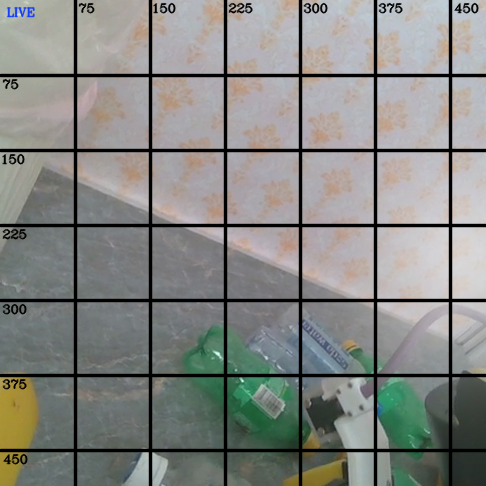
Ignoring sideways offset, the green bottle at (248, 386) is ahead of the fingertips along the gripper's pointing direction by 23.3 centimetres.
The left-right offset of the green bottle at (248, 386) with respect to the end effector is 0.6 centimetres to the right.
